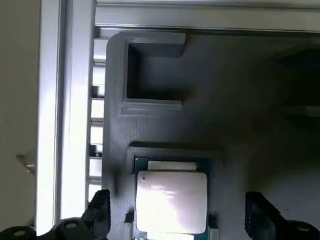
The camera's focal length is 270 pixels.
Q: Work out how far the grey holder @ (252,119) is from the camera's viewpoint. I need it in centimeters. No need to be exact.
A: 17cm
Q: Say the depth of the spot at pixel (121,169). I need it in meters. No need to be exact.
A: 0.17m
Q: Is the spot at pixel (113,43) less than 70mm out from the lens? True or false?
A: False
